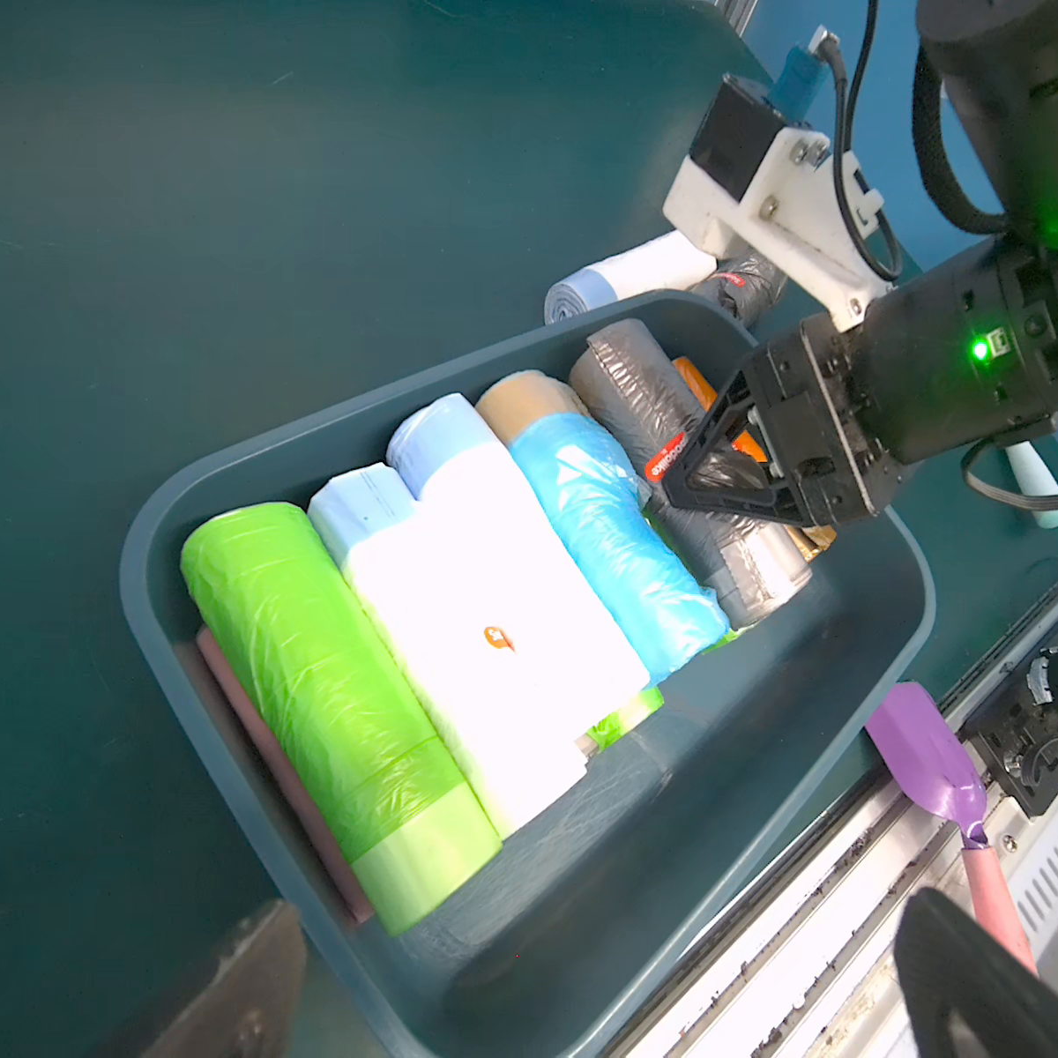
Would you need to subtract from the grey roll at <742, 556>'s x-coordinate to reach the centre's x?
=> yes
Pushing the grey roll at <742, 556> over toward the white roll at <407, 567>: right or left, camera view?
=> left
